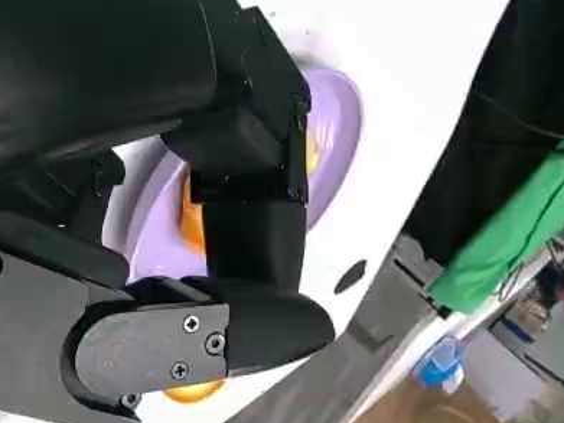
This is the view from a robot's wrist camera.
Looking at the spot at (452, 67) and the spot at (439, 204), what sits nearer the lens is the spot at (452, 67).
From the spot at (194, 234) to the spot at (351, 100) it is 13.3 cm.
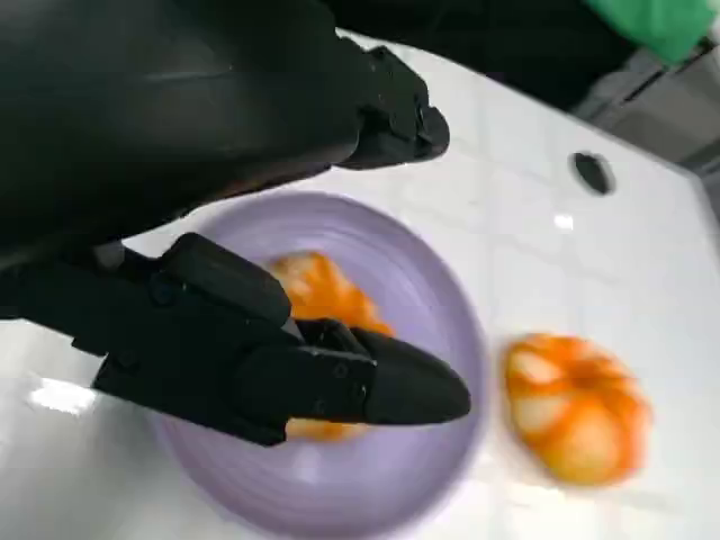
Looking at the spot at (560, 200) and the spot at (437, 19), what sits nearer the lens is the spot at (560, 200).
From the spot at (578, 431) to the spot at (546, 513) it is 5.4 cm.
